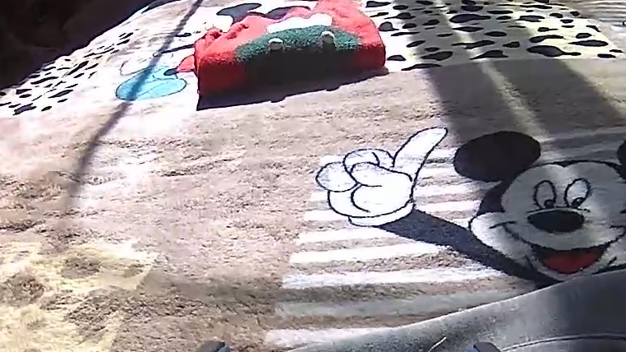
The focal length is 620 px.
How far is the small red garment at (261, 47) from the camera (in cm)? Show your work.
Actual size ≈ 18.6 cm
Edges: (194, 58), (376, 29)
Apparent size = √((376 − 194)² + (58 − 29)²) = 184 px
Depth = focal length × actual size / apparent size = 620 × 18.6 / 184 = 62.7 cm
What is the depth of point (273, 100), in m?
0.544
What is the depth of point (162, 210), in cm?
39.4
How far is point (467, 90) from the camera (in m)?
0.505
